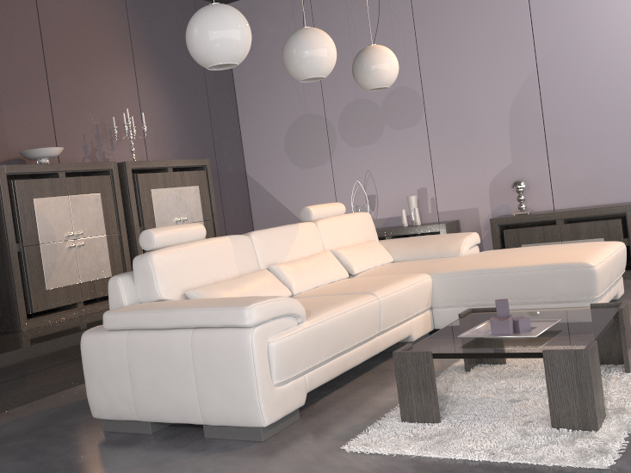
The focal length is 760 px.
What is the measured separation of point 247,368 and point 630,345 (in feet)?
5.37

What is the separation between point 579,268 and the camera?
400 centimetres

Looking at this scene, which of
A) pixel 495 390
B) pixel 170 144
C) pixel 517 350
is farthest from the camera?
pixel 170 144

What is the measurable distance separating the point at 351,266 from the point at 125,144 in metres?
2.64

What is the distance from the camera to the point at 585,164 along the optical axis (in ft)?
20.5

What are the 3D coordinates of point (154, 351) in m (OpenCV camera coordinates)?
(-0.66, 0.47, 3.08)

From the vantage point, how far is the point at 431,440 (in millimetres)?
2646

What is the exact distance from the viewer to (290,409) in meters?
3.03

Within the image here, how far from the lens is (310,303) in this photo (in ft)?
11.9

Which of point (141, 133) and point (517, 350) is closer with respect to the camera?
point (517, 350)

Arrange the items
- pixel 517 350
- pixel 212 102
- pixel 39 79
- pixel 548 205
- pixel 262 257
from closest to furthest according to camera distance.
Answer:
pixel 517 350 < pixel 262 257 < pixel 39 79 < pixel 548 205 < pixel 212 102

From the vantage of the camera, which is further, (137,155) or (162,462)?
(137,155)

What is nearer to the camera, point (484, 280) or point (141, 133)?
point (484, 280)

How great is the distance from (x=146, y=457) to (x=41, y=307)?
7.84ft

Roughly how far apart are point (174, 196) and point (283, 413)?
353 centimetres

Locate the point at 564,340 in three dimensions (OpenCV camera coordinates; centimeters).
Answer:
(89, 37, 278)

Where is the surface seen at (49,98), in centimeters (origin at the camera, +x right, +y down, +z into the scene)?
(-201, -105, 567)

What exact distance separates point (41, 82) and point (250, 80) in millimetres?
2550

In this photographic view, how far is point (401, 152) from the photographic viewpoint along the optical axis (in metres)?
7.00

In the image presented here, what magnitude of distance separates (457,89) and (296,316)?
4.13 meters

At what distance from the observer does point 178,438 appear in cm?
309

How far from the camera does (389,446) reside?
264cm

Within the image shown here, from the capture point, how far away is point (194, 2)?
735 centimetres
